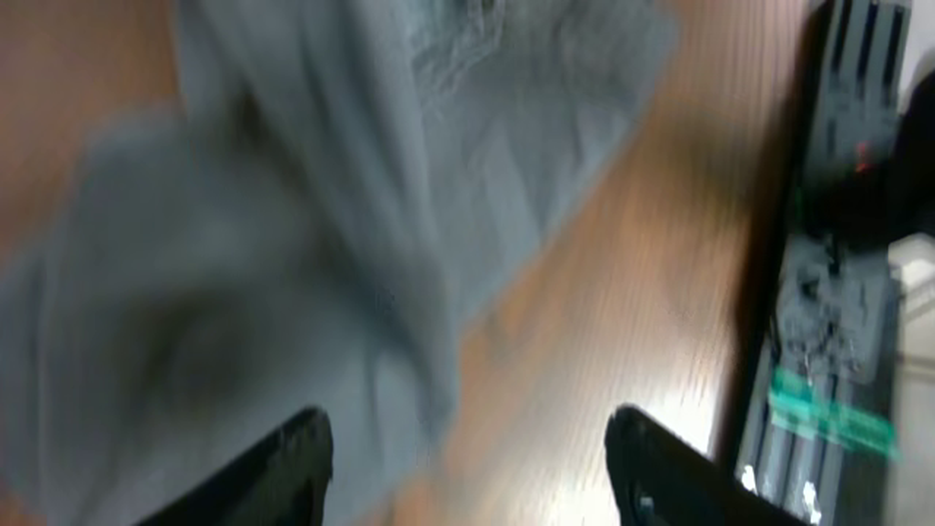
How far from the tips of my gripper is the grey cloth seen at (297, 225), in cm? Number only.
27.5
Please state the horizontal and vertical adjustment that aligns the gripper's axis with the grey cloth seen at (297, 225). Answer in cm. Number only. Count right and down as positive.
-12.2, 5.1
